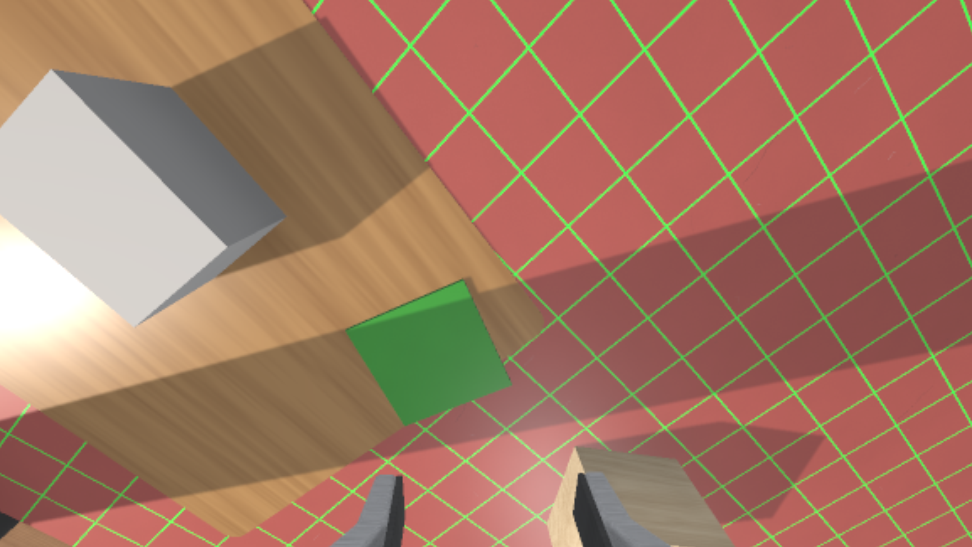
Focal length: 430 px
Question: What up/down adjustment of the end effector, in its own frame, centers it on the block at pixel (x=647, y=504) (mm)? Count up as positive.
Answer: -52

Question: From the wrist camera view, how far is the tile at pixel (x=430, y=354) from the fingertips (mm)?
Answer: 78

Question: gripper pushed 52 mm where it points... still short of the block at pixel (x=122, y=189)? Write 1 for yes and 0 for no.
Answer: 0

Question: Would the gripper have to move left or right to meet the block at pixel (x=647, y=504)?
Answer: right

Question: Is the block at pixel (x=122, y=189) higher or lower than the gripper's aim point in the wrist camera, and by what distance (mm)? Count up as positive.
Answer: 81

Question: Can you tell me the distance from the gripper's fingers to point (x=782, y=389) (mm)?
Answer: 166

